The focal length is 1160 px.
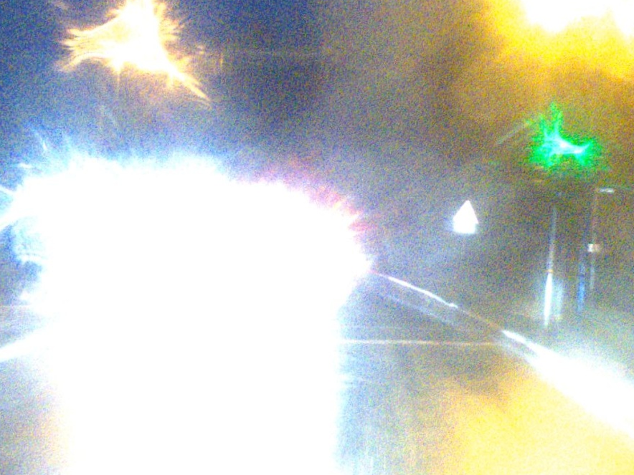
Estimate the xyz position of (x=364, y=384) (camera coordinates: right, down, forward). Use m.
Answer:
(0.53, 1.56, 12.87)

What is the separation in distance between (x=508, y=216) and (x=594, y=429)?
3104 centimetres

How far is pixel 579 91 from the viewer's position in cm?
3464

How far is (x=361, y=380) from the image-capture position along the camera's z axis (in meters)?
13.5

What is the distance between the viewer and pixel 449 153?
133 ft

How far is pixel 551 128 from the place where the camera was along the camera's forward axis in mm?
40005

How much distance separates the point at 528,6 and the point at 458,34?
4.47m

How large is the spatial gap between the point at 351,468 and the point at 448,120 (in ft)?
109

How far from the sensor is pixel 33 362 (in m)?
15.5

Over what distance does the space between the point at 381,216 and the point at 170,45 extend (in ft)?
51.7

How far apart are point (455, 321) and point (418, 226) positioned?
11.3 feet

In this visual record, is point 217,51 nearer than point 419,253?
Yes

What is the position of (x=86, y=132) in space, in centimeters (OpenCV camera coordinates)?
(-502, -220, 2640)

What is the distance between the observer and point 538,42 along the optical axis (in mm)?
39872

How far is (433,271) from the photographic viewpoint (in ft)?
134

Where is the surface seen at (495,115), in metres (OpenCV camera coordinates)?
(6.24, -4.08, 40.28)

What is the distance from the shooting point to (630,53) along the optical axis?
36766 millimetres

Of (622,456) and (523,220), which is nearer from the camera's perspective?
(622,456)

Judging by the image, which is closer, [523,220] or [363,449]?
[363,449]

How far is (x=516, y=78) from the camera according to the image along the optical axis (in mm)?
40205

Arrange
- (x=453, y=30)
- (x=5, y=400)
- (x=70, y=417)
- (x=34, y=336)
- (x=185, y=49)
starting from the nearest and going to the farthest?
(x=70, y=417), (x=5, y=400), (x=34, y=336), (x=185, y=49), (x=453, y=30)

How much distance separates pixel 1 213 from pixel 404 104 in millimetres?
16511

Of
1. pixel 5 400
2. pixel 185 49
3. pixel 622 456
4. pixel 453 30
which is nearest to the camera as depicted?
pixel 622 456
